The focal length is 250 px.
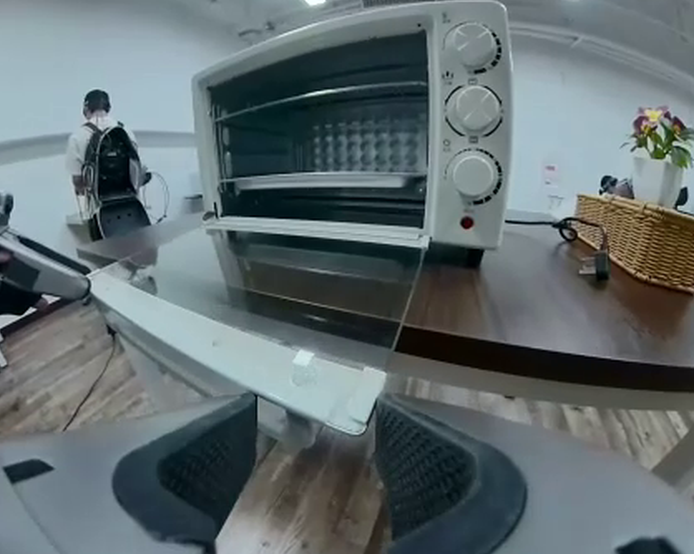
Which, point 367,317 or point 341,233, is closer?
point 367,317

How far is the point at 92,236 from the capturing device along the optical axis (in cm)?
101.1

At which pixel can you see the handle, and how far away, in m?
(234, 347), 0.110 m

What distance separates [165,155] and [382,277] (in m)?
3.066

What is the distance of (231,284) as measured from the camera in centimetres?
16.4

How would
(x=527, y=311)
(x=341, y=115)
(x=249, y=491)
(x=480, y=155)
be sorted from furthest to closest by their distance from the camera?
(x=249, y=491) > (x=341, y=115) > (x=480, y=155) > (x=527, y=311)

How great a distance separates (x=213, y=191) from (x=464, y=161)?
0.349m

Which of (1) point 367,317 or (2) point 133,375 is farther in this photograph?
(2) point 133,375

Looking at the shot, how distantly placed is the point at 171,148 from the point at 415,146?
294.5 centimetres

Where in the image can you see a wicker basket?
(651, 242)

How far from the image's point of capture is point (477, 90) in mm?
175

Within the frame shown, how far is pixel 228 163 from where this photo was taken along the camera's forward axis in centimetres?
36.0

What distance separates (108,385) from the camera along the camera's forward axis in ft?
2.750

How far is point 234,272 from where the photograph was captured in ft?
0.590

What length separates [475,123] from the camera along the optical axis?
18.9cm

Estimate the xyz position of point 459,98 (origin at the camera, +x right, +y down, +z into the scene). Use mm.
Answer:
(101, -154, 185)

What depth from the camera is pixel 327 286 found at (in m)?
0.206

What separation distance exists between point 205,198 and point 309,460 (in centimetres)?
81.1

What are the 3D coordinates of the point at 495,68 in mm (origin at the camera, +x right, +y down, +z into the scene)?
(139, -186, 172)
